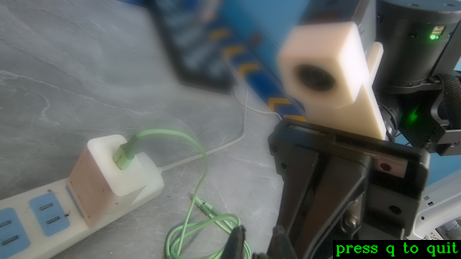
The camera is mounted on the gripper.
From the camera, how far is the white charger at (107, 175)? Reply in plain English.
16.5 centimetres or so.
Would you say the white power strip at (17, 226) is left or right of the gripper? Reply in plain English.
Hmm, left.
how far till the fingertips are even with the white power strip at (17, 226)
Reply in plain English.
4.2 centimetres ahead.
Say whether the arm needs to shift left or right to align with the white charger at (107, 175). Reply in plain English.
Left!
